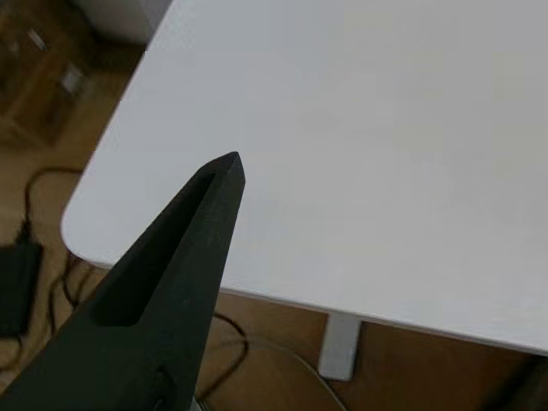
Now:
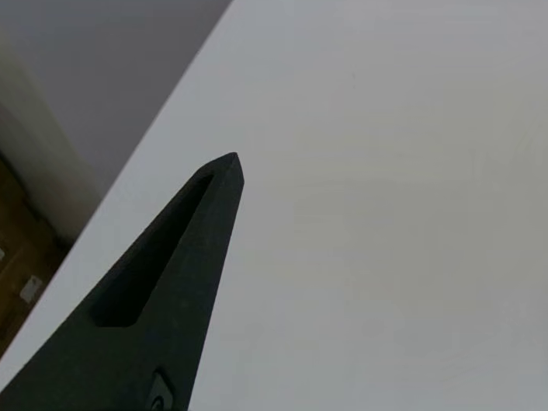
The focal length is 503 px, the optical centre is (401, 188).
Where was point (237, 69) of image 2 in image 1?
out of view
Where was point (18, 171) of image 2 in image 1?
out of view
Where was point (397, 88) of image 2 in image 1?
out of view
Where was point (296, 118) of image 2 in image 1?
out of view
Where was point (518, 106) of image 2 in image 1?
out of view
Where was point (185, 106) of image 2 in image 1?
out of view
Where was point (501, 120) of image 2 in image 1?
out of view
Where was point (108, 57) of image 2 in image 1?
out of view
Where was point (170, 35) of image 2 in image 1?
out of view
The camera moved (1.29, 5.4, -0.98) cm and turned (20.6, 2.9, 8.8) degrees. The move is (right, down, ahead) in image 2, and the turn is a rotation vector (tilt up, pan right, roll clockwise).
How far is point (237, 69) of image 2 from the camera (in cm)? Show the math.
Same point in image 1: out of view, so can't triangulate
Depth by eye ≈ 52.4 cm
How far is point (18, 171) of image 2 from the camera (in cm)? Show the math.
Same point in image 1: out of view, so can't triangulate
Depth by eye ≈ 102.8 cm
